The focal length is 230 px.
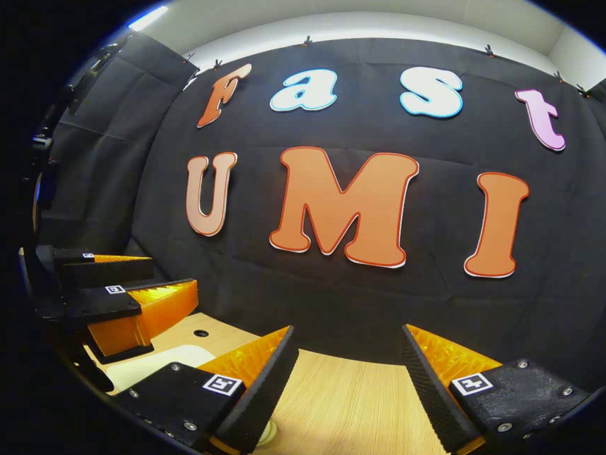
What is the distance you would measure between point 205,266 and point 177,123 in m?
0.80

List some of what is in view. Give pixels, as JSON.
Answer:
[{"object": "suitcase", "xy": [155, 363]}, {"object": "bare table", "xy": [345, 406]}]

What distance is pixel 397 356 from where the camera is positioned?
0.52 m

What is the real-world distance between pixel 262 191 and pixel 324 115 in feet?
1.02

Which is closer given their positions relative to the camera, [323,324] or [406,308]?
[406,308]

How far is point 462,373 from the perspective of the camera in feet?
0.21

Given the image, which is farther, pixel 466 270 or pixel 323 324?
pixel 323 324

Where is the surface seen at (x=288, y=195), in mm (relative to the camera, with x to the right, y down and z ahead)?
(-42, -98, 613)

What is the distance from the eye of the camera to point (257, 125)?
0.68 m

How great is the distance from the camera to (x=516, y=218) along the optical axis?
38.0 cm

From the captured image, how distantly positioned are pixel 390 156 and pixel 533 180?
0.42 meters

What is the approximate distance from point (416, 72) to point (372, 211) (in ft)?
1.73

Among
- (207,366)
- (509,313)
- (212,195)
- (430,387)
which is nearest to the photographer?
(430,387)

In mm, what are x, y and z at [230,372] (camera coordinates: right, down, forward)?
(-41, 80, 88)

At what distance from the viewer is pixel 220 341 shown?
2.032ft

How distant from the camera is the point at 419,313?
0.49m

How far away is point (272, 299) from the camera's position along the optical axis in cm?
65.3

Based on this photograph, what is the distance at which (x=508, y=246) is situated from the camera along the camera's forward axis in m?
0.39
